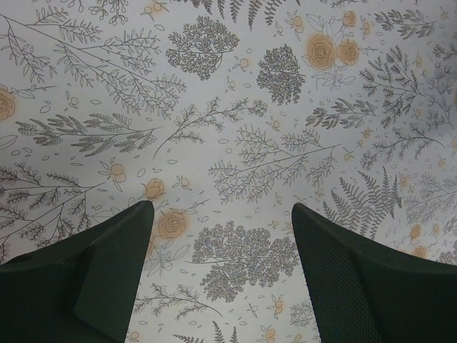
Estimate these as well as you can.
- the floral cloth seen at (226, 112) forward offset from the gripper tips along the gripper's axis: 14.7 centimeters
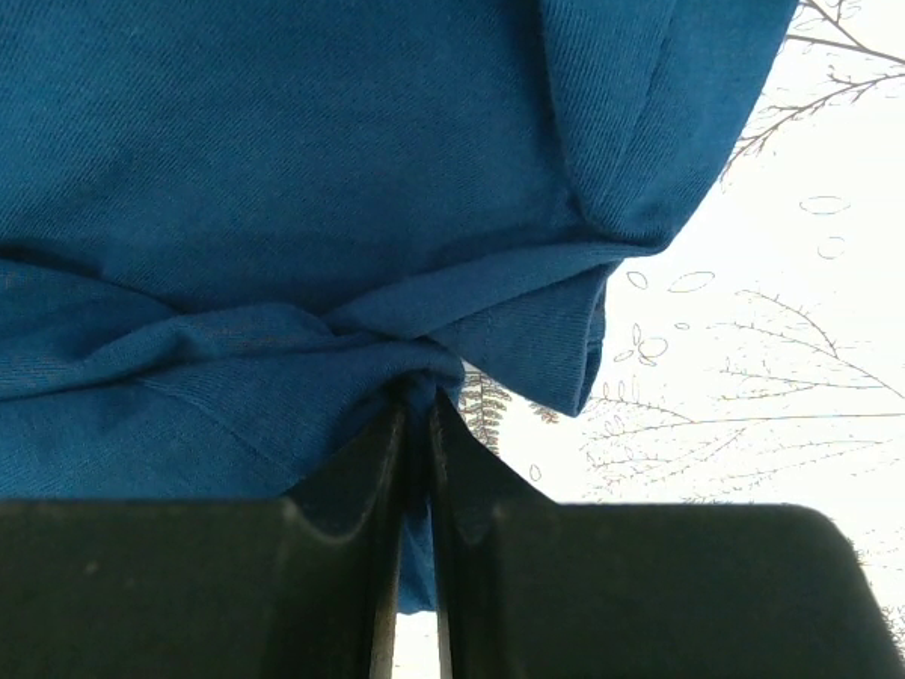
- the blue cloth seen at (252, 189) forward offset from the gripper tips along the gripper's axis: 1.8 centimeters
